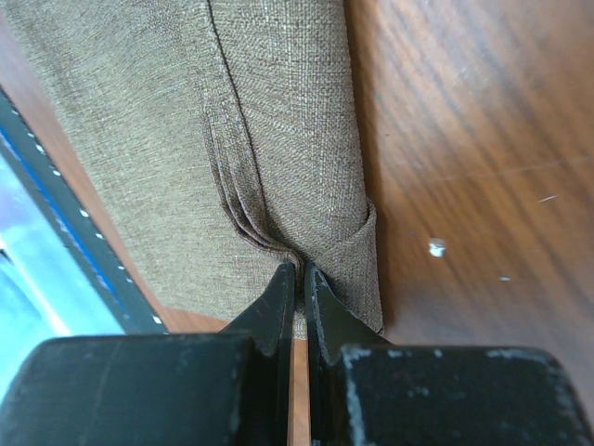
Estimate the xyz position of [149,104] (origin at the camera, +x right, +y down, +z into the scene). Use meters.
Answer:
(-0.072, -0.058, 0.170)

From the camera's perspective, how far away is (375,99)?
10.6cm

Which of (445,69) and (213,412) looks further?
(445,69)

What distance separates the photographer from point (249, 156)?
0.465ft

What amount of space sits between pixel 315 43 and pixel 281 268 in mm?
78

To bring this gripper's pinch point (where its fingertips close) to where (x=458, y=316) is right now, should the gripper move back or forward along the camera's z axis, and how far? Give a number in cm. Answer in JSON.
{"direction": "back", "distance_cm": 2.6}

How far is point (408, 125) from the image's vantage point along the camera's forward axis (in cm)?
10.3

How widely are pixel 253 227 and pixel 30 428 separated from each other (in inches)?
4.95

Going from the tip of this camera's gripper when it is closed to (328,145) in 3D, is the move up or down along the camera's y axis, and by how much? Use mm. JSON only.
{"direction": "up", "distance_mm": 44}

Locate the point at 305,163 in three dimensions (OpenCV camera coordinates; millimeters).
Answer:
(0, -22, 125)

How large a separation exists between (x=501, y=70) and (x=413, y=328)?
0.307 feet

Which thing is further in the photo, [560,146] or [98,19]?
[98,19]

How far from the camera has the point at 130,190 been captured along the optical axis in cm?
21.3

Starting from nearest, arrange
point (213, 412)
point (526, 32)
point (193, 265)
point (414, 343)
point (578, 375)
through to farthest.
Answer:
point (213, 412)
point (526, 32)
point (578, 375)
point (414, 343)
point (193, 265)

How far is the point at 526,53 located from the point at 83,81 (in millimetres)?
206

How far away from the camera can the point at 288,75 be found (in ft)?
0.37

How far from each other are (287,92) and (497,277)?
0.09 m

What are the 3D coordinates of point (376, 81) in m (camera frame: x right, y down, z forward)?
(0.020, -0.042, 0.103)

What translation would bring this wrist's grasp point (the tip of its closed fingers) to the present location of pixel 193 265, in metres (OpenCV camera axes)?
(-0.062, 0.003, 0.058)

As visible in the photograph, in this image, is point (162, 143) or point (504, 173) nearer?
point (504, 173)

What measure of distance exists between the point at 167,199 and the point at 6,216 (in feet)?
1.62

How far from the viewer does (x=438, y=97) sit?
9.5 cm

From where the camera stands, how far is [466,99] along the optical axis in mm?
91

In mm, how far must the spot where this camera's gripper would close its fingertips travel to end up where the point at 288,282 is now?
27

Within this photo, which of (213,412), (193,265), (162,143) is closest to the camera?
(213,412)

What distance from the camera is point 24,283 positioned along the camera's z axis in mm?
722

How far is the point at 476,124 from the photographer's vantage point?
0.303 ft
